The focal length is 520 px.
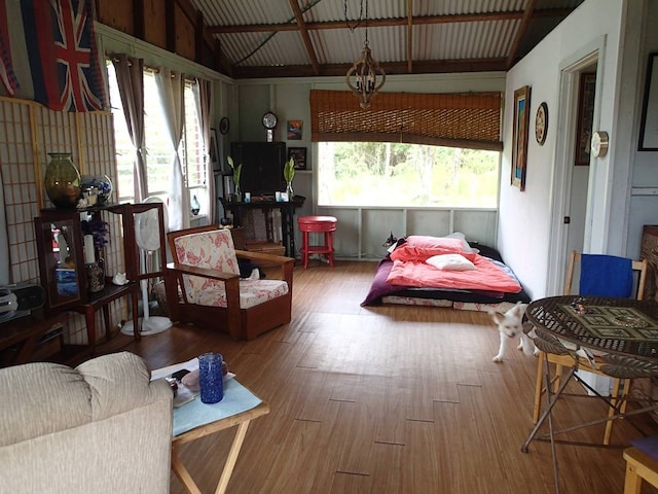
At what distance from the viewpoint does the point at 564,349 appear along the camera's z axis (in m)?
2.17

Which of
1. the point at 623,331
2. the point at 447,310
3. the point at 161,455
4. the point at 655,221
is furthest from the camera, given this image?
the point at 447,310

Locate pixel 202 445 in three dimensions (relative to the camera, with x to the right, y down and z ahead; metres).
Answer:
(-0.65, 1.01, 2.65)

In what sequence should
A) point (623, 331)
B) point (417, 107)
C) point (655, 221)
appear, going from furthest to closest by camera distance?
point (417, 107) > point (655, 221) > point (623, 331)

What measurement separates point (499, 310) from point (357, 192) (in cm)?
303

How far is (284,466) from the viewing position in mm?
2480

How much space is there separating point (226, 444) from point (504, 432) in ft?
4.80

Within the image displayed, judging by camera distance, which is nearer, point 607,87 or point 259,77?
point 607,87

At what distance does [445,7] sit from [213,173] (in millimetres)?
3292

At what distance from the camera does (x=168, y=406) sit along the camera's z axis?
1.40 meters

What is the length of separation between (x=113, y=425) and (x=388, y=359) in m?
2.65

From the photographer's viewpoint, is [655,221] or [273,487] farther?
[655,221]

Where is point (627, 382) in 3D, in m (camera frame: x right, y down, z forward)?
(1.57, 0.71, 2.73)

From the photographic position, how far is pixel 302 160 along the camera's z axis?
7195 millimetres

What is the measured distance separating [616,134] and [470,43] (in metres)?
3.83

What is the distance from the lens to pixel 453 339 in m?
4.18

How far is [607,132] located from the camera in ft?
10.1

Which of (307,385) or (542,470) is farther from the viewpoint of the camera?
(307,385)

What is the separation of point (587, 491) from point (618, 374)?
25.0 inches

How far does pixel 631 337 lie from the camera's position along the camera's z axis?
208cm

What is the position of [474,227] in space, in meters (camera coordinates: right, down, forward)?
(1.98, -0.26, 7.06)

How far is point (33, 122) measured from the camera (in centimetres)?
339

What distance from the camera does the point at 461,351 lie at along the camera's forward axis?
154 inches
